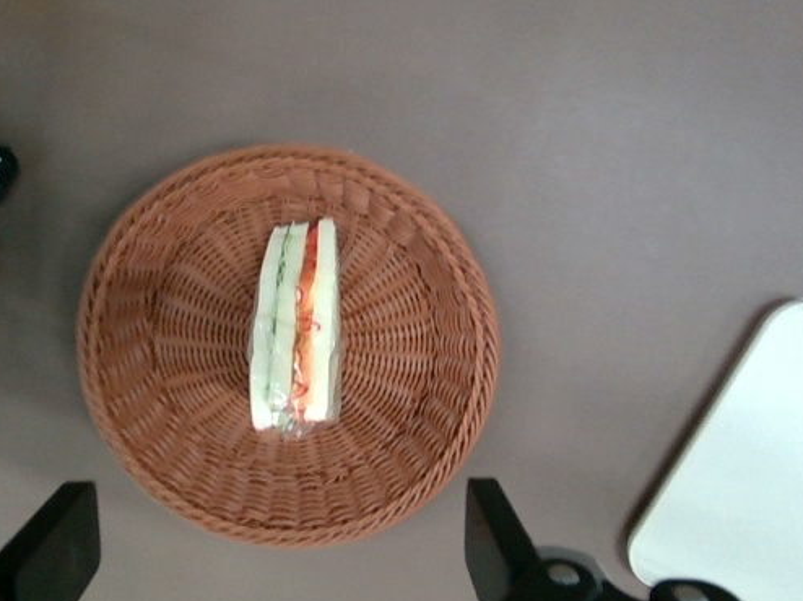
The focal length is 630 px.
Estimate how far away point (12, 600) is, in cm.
11.0
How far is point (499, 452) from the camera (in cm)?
51.2
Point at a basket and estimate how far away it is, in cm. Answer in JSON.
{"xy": [164, 419], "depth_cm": 48.7}
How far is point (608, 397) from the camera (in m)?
0.501
